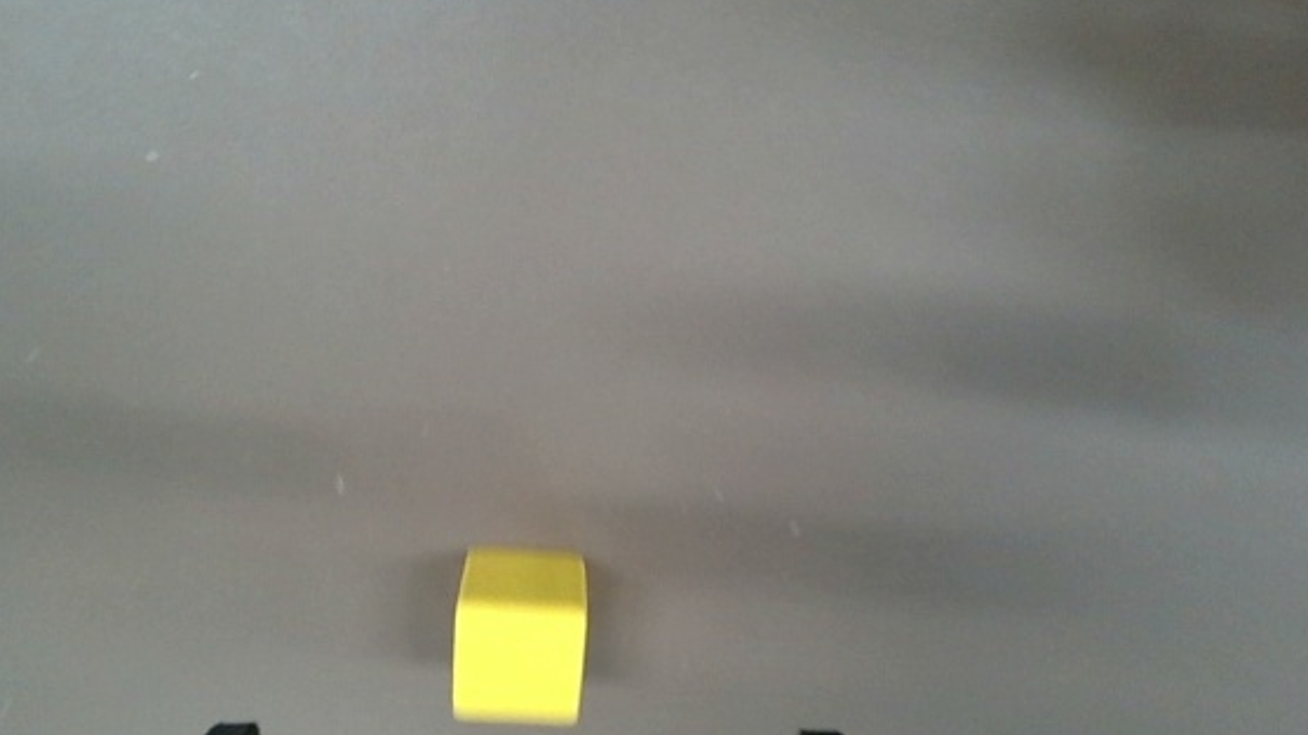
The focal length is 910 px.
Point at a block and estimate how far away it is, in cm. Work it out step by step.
Location: (517, 637)
Endpoints: (516, 722), (524, 550)
Size in pixels = √((524 - 516)² + (722 - 550)²) = 172 px
Actual size ≈ 6.8 cm
Depth = focal length · actual size / size in pixels = 910 · 6.8 / 172 = 36.0 cm
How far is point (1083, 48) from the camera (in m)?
0.33
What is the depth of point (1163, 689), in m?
0.41
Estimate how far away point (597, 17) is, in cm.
32.3
